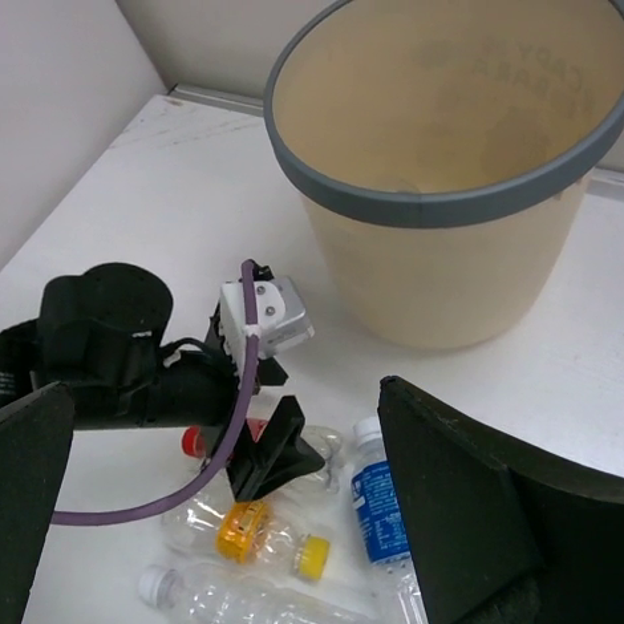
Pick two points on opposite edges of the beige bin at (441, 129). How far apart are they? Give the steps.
True size ≈ 18.3 cm
Edges: (286, 173), (588, 173)
Size in pixels = 588 - 286 = 302 px
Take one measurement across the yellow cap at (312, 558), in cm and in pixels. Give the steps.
True size ≈ 3.2 cm
Edges: (308, 577), (318, 537)
Size in pixels = √((318 - 308)² + (577 - 537)²) = 41 px
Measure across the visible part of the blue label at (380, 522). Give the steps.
True size ≈ 7.0 cm
Edges: (367, 468), (389, 560)
Size in pixels = √((389 - 367)² + (560 - 468)²) = 95 px
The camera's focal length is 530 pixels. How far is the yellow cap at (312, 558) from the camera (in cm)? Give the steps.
Depth = focal length × true size / size in pixels = 530 × 3.2 / 41 = 41.4 cm
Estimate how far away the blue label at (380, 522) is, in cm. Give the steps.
Depth = focal length × true size / size in pixels = 530 × 7.0 / 95 = 39.1 cm
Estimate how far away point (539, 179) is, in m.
0.289
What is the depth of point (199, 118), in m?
0.803
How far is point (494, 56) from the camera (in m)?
0.438
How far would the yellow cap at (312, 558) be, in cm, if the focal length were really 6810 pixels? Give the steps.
Depth = focal length × true size / size in pixels = 6810 × 3.2 / 41 = 531.5 cm
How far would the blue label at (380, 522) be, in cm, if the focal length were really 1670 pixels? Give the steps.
Depth = focal length × true size / size in pixels = 1670 × 7.0 / 95 = 123.1 cm
